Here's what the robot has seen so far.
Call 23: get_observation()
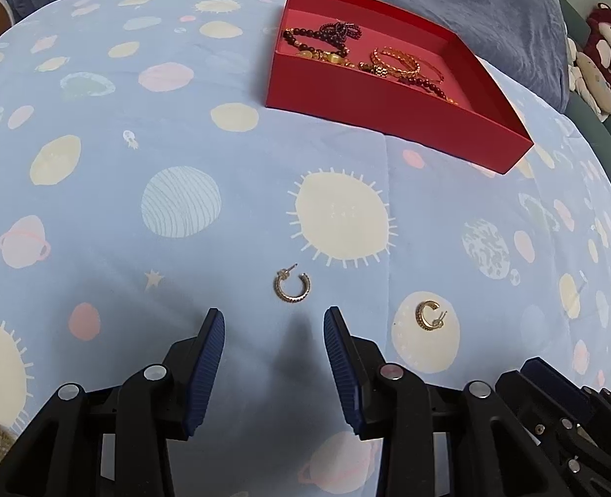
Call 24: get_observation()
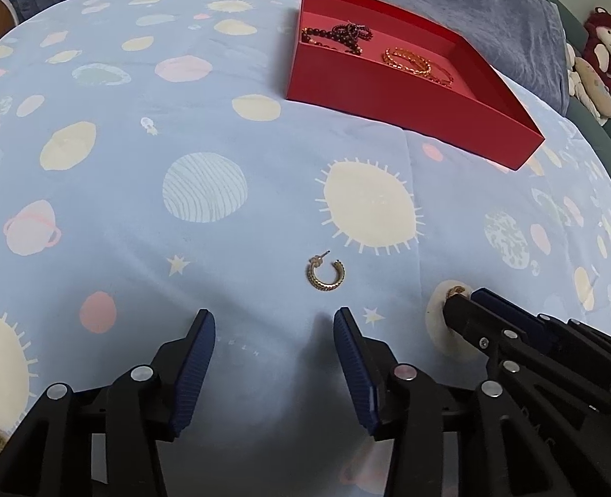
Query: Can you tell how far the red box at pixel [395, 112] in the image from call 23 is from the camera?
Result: 0.204m
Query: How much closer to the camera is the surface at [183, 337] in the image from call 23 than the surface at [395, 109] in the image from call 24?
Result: 0.079m
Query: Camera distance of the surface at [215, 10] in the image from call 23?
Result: 0.280m
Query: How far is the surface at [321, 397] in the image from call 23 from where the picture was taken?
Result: 0.132m
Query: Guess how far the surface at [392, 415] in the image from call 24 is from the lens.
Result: 0.070m
